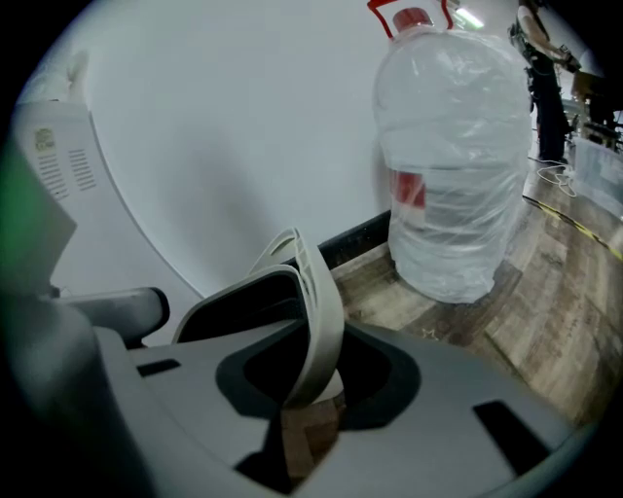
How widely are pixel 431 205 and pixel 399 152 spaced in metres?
0.092

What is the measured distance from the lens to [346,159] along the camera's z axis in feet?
1.046

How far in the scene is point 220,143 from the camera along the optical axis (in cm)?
23.8

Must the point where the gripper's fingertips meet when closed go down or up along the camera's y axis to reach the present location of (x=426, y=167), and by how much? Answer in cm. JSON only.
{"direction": "up", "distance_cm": 15.9}

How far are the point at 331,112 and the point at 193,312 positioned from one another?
1.679 feet

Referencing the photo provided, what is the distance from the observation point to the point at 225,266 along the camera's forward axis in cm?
37.7

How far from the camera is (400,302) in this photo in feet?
0.982

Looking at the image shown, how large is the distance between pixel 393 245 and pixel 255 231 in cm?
33.4

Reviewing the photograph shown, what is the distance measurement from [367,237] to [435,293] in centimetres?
24.5

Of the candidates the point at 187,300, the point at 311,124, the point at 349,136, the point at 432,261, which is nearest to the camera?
the point at 432,261

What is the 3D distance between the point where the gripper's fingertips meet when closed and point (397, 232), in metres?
0.255

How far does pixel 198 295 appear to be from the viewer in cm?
38.7

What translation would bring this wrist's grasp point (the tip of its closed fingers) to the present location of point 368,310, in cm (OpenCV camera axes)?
(13.4, 9.6, 21.6)

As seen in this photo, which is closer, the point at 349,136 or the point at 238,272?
the point at 349,136

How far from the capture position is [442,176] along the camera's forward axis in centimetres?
14.1

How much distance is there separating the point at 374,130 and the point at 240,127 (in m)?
0.310

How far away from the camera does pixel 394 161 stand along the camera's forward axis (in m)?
0.197

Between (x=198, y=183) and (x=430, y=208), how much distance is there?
1.476ft

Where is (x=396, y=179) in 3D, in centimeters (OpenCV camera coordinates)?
(13.8, -11.6, 21.6)

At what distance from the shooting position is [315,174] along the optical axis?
1.062 ft

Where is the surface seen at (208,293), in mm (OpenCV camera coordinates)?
(-345, 147, 405)

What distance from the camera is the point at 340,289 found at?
0.403 metres

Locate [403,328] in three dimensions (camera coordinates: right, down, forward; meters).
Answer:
(0.186, 0.168, 0.258)

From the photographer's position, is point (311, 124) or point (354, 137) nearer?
point (311, 124)

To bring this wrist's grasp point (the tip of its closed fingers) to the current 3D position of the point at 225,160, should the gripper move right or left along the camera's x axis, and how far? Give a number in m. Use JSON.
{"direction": "left", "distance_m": 0.185}

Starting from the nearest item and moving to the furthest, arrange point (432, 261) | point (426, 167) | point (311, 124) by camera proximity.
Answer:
1. point (426, 167)
2. point (432, 261)
3. point (311, 124)

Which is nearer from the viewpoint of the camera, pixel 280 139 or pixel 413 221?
pixel 413 221
